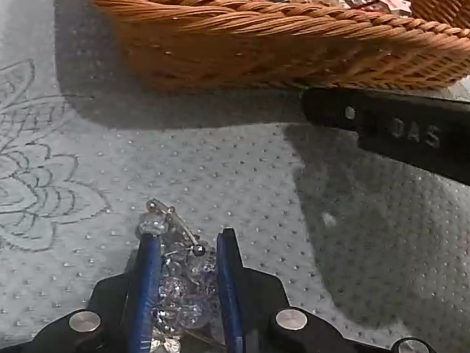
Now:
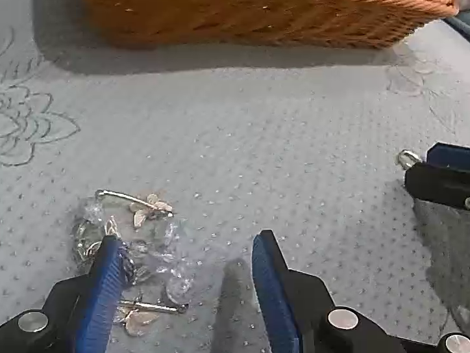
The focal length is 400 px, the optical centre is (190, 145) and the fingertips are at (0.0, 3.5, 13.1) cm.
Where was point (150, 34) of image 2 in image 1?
[192, 80]
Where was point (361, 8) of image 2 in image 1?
[427, 52]
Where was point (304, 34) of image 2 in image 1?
[361, 77]
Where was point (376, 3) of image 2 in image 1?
[444, 49]
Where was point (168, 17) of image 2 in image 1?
[214, 63]
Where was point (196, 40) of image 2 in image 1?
[244, 85]
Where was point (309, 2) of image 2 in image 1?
[374, 47]
